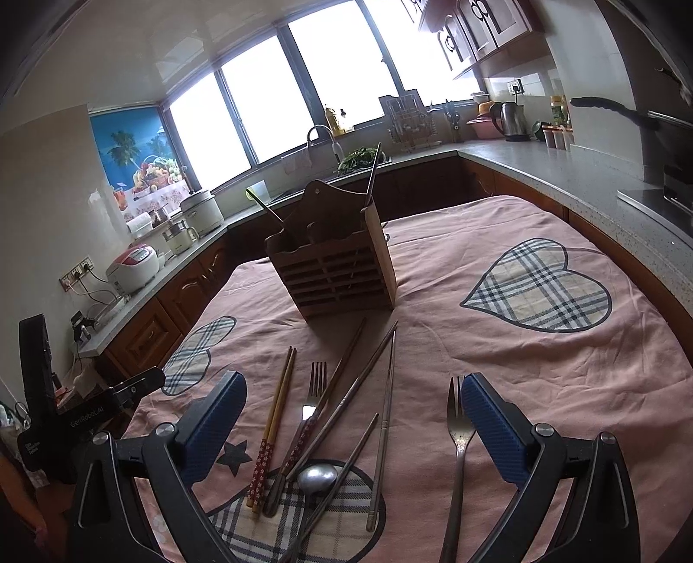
- how far between the brown wooden holder at <334, 264> and the spot at pixel <244, 176>
- About 1.983 m.
- Report the point-to-point distance between the spoon at <316, 479> and the spot at pixel <401, 126>.
- About 1.731 m.
- What's the distance to the brown wooden holder at <334, 264> from the camera position?
- About 0.337 m.
- how far is it the spot at pixel <424, 160> to the spot at pixel <152, 185>
- About 2.058 m.
